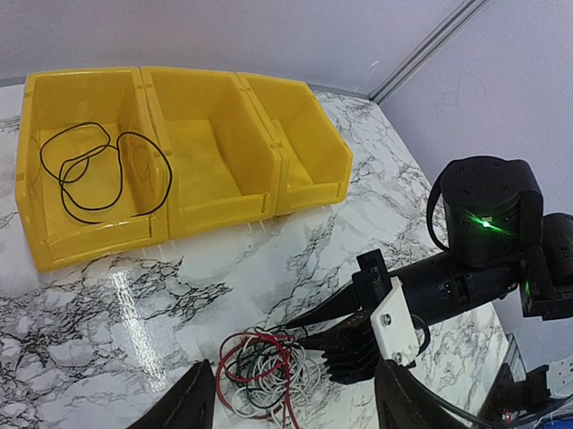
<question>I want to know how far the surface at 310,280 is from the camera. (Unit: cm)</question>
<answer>34.8 centimeters</answer>
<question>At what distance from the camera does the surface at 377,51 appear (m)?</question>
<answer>0.591 meters</answer>
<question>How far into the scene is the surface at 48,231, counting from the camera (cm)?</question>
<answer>21.3 centimeters</answer>
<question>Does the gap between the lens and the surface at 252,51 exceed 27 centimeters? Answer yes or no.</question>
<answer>yes</answer>
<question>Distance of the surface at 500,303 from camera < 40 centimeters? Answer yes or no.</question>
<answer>no</answer>
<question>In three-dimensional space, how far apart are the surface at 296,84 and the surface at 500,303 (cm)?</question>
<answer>68.5 centimeters</answer>
